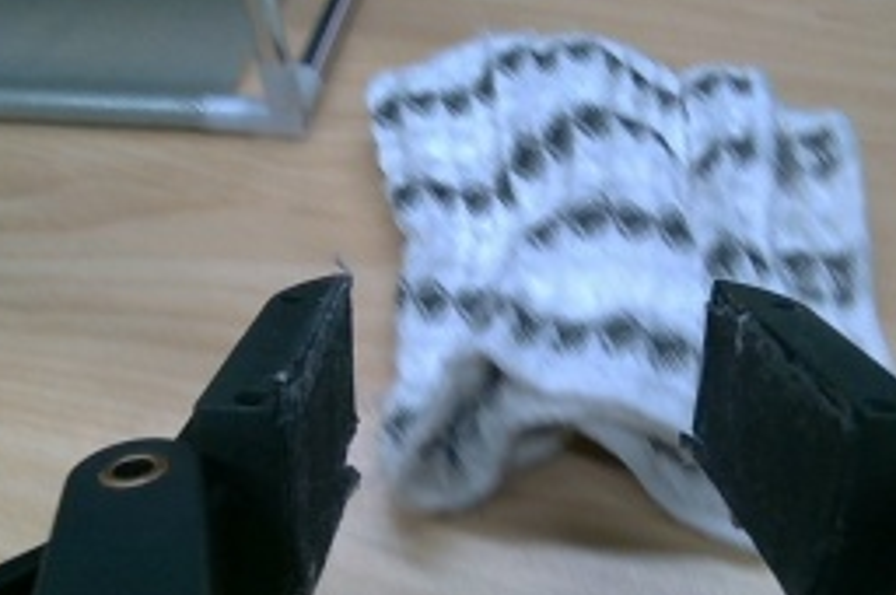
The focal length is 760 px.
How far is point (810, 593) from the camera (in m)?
0.08
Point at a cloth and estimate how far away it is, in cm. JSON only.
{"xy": [610, 288], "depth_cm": 16.0}
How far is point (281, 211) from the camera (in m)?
0.23
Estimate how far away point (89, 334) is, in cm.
19.7
